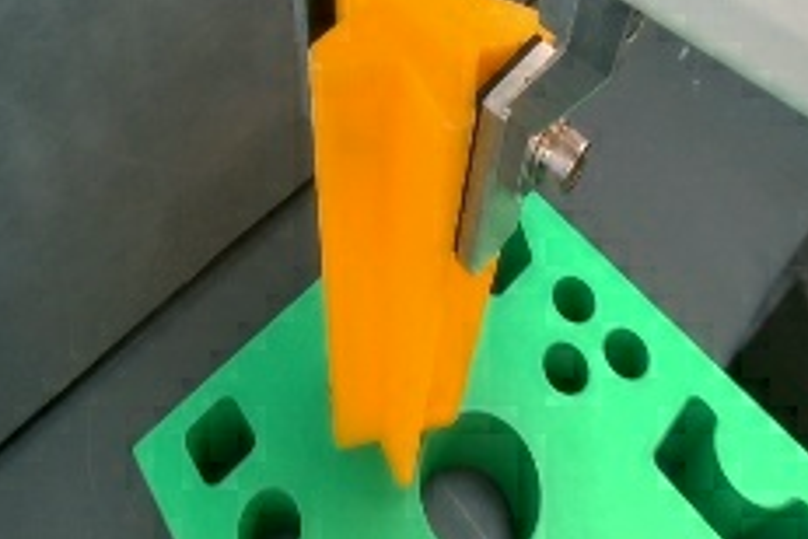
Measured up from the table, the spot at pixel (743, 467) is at 5 centimetres.
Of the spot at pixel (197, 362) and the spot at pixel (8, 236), the spot at pixel (197, 362) is lower.
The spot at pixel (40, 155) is 8 centimetres above the table.
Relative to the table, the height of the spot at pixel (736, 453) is 5 centimetres.
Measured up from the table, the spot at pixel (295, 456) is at 5 centimetres.
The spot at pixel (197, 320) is 0 centimetres above the table.
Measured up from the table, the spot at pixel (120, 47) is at 9 centimetres.
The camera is 28 centimetres above the table.
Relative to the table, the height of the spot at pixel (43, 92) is 9 centimetres.
